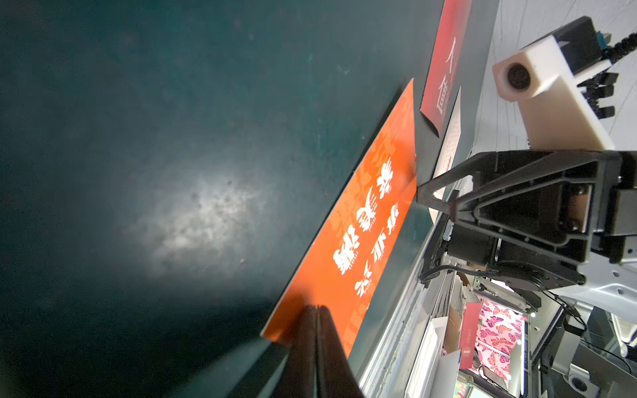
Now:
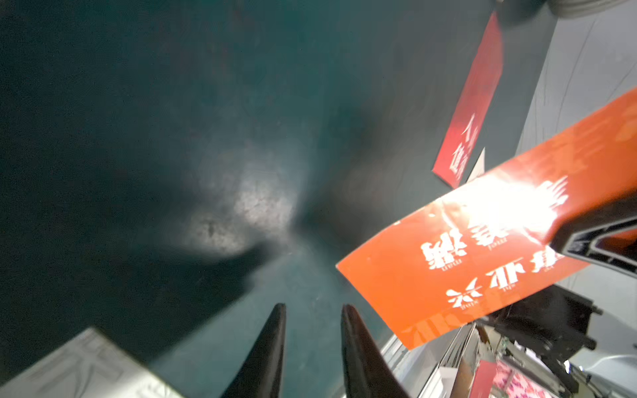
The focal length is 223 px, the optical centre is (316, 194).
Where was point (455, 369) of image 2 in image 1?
[445, 317]
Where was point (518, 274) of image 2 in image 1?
moved
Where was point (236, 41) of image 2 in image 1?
out of view
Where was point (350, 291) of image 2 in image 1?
hidden
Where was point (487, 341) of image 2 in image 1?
[468, 283]
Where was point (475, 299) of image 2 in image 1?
moved
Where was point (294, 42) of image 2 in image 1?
out of view
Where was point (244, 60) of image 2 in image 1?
out of view
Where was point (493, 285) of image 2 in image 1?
moved
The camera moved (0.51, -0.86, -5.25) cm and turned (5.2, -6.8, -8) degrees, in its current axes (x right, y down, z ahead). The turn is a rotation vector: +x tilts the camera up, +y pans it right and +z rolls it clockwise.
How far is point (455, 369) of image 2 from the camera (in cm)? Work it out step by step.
Match in image 1: (445, 317)
Lens distortion: small, but non-square pixels can throw off triangulation
Depth by eye ≈ 58.2 cm
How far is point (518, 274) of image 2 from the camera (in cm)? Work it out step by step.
Match in image 1: it moved, so can't triangulate
Depth by eye ≈ 11.0 cm
